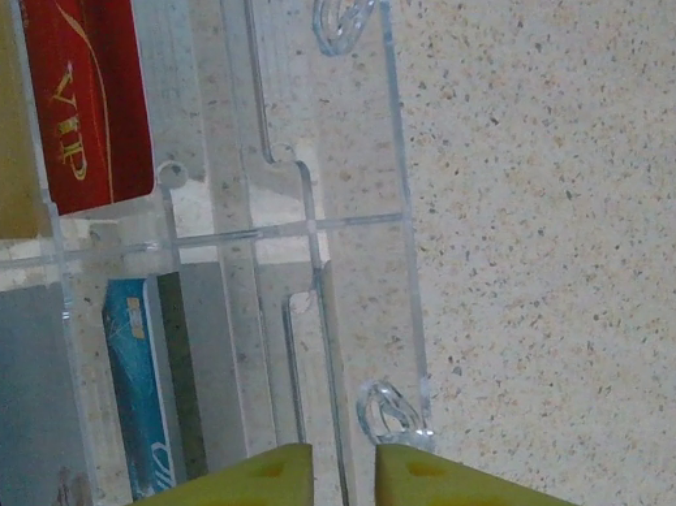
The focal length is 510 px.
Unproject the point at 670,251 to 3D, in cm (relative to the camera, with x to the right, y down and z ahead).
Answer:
(18.9, -0.1, 28.9)

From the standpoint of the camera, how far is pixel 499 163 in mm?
240

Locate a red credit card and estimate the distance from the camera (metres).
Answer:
(87, 85), 0.120 metres

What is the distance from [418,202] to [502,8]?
10.2 centimetres

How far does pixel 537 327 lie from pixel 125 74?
0.701 ft

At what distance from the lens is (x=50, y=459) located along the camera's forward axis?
150 millimetres

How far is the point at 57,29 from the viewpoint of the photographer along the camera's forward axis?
124mm

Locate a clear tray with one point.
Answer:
(310, 221)

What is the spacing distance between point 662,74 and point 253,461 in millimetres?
311

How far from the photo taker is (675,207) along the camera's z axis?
29.0 centimetres

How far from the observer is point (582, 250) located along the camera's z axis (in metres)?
0.262

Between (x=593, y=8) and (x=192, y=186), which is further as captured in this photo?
(x=593, y=8)

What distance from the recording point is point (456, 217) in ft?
0.757

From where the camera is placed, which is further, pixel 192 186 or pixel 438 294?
pixel 438 294

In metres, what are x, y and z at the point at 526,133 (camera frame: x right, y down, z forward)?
(0.090, -0.057, 0.246)

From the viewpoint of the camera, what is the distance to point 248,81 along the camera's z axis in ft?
0.636

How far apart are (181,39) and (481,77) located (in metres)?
0.132

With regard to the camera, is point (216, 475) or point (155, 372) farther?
point (155, 372)

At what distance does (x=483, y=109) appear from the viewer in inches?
9.30
